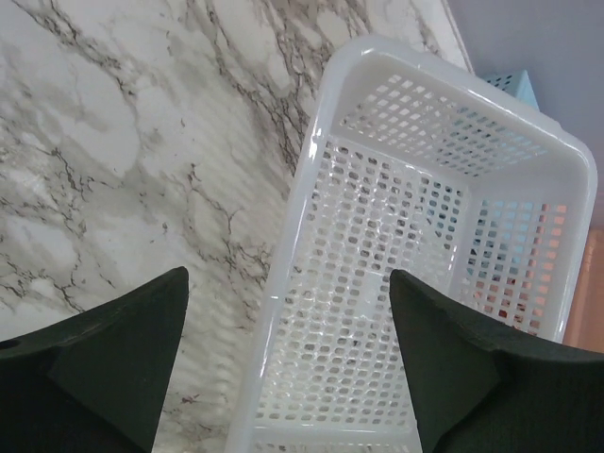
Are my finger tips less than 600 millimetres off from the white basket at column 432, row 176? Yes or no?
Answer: yes
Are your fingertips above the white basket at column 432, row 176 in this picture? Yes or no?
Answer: no
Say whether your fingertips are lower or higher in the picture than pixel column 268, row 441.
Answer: higher
